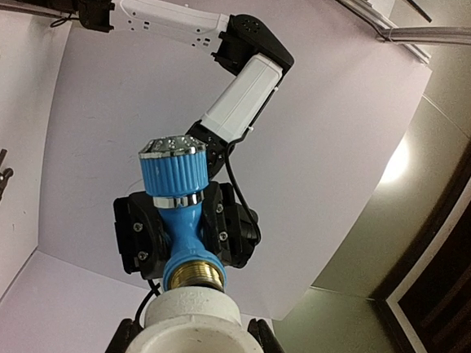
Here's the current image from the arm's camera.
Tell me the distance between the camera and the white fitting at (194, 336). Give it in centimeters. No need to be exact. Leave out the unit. 7
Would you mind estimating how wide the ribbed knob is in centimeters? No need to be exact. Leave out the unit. 3
